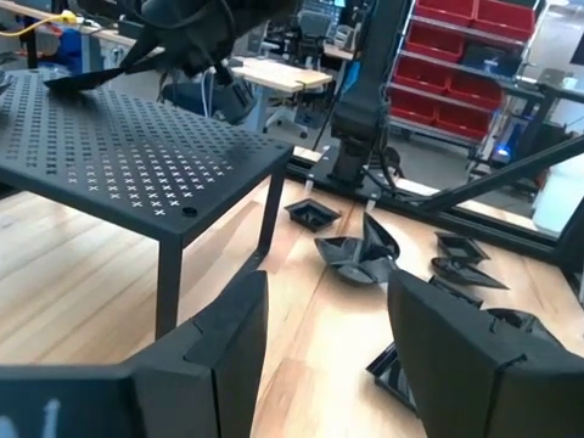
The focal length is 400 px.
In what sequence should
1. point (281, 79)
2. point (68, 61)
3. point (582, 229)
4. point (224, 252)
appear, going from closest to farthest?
point (224, 252)
point (582, 229)
point (281, 79)
point (68, 61)

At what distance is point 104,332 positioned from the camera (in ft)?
1.056

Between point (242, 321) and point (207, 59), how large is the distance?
1.077ft

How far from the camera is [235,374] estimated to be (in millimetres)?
71

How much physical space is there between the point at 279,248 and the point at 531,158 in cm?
41.2

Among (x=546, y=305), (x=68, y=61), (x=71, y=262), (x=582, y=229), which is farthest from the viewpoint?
(x=68, y=61)

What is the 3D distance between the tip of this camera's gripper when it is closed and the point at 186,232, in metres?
0.142

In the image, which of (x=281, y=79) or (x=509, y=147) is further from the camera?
(x=509, y=147)

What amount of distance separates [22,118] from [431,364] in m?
0.360

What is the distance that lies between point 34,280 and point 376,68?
499mm

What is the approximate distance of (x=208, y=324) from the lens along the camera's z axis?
72 millimetres

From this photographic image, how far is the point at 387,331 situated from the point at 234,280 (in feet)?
0.547

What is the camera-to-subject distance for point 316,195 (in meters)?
0.651

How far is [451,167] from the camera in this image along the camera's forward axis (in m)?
3.620

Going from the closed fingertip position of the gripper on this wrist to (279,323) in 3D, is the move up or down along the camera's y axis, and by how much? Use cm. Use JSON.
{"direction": "down", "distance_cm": 7.9}

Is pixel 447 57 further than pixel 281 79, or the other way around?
pixel 447 57

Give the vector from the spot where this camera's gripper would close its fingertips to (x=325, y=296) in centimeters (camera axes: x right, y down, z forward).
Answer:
(2.5, 6.4, 31.7)

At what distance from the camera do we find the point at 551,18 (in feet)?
11.114

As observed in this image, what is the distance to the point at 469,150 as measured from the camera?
12.657 feet

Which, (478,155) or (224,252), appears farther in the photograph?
(478,155)

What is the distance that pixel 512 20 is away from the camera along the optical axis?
3447 millimetres

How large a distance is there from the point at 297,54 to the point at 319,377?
2655 mm

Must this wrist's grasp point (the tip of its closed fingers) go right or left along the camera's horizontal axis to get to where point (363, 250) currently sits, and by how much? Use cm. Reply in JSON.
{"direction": "right", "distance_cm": 7.6}

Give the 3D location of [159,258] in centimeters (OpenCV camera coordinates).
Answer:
(-7.9, 2.4, 23.7)

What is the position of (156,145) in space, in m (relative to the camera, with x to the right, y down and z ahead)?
(-0.114, -0.062, 0.331)

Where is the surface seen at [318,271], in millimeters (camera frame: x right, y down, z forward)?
(31, 62, 464)

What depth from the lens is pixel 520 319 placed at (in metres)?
0.423
